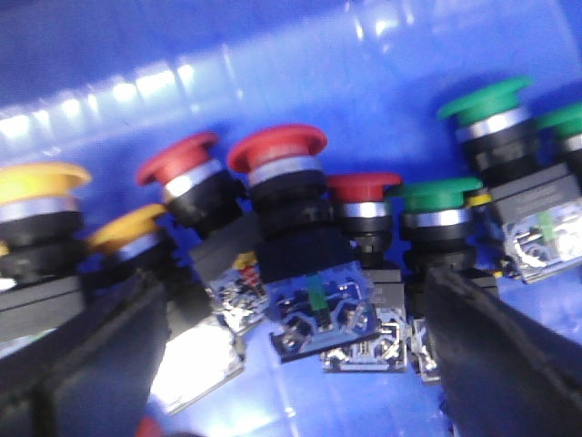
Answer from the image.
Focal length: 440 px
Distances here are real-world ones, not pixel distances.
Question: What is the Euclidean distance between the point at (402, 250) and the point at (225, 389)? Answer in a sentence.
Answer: Taking depth into account, the point at (402, 250) and the point at (225, 389) are 9.9 cm apart.

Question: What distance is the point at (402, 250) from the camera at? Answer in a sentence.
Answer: As far as I can tell, the point at (402, 250) is 19.7 cm from the camera.

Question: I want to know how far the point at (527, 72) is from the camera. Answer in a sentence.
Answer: The point at (527, 72) is at a depth of 20.5 cm.

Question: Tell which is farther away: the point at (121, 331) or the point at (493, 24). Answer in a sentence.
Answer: From the camera's viewpoint, the farther of the point at (121, 331) and the point at (493, 24) is the point at (493, 24).

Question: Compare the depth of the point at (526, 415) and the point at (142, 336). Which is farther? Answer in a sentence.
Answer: Of the point at (526, 415) and the point at (142, 336), the one with the larger depth is the point at (142, 336).

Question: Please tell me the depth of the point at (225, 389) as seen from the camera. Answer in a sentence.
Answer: The point at (225, 389) sits 19.7 cm from the camera.

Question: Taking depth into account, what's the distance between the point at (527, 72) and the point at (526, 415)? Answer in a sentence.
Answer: The point at (526, 415) lies at a distance from the point at (527, 72) of about 17.6 cm.

